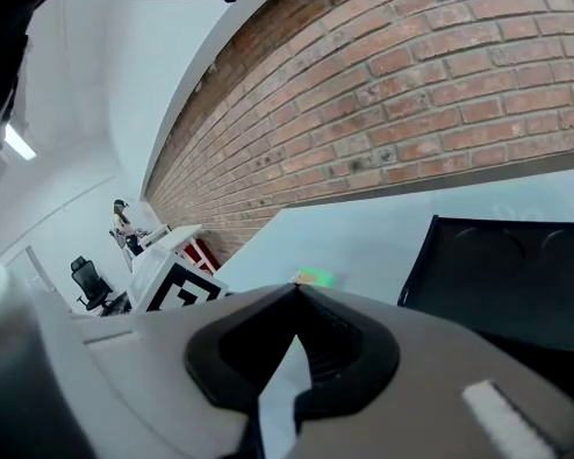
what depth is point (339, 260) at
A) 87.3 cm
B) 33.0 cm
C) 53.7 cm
B) 33.0 cm
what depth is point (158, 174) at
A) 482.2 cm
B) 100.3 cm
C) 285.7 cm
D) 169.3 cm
D) 169.3 cm
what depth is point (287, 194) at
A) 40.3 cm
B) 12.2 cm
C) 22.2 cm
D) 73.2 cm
D) 73.2 cm
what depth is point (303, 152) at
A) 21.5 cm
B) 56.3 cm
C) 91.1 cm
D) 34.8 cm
B) 56.3 cm
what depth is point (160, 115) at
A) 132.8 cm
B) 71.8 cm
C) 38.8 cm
B) 71.8 cm
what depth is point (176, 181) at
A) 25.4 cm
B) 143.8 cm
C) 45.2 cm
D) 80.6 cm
B) 143.8 cm
